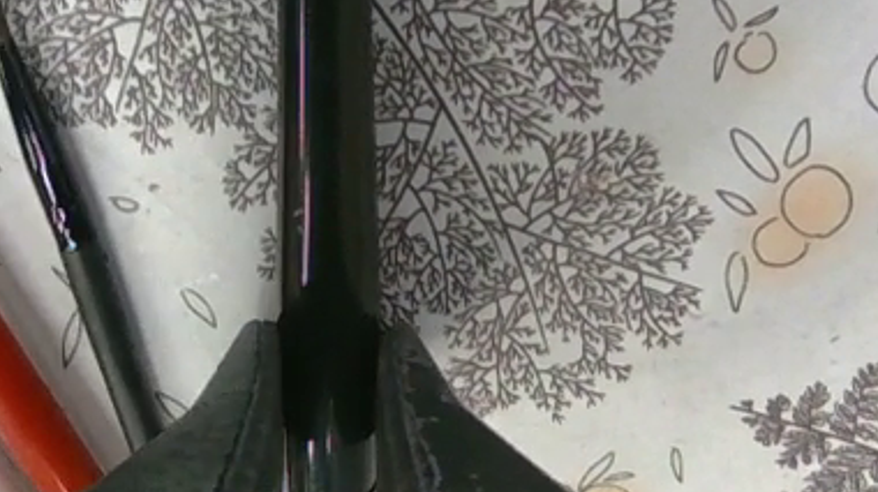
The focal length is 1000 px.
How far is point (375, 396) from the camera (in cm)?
13.8
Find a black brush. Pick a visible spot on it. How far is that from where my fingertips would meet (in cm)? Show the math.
Where the fingertips would meet: at (332, 342), depth: about 14.9 cm
Black brush: at (331, 294), depth: about 13.2 cm
Forward = object depth - fingertip depth = 13.2 - 14.9 = -1.7 cm
Right of the fingertips: about 0.0 cm
Down from the fingertips: about -0.8 cm
Distance = sqrt(forward^2 + right^2 + down^2) = sqrt((-1.7)^2 + 0.0^2 + (-0.8)^2) = 1.9 cm
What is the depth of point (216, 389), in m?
0.112
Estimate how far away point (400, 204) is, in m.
0.143
